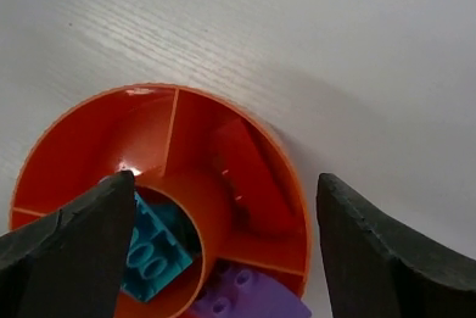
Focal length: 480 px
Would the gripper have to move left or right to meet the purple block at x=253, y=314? right
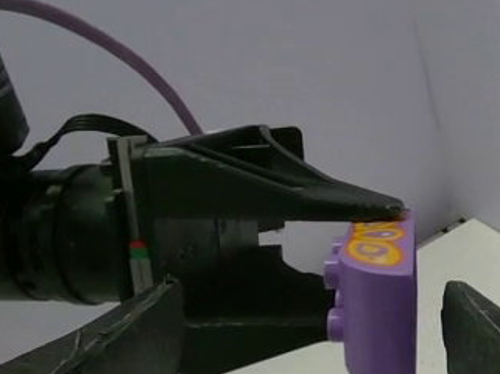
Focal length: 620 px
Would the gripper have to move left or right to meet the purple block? right
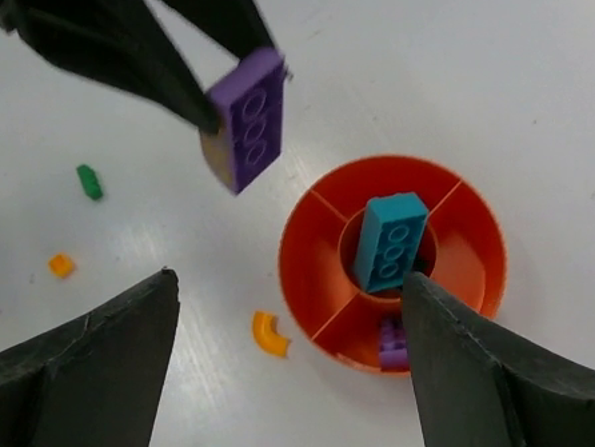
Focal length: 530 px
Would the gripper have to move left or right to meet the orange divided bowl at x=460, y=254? right
